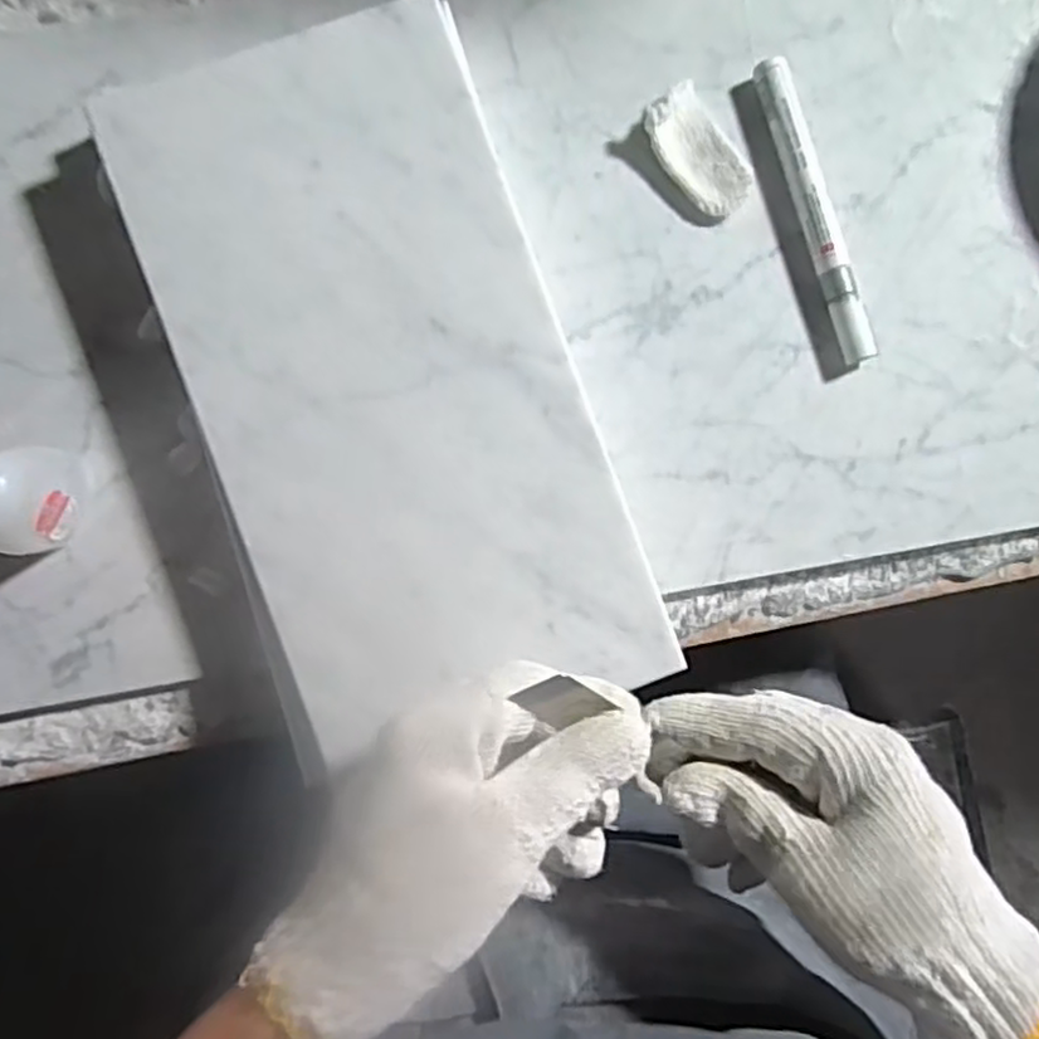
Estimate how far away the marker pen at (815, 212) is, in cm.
39.4
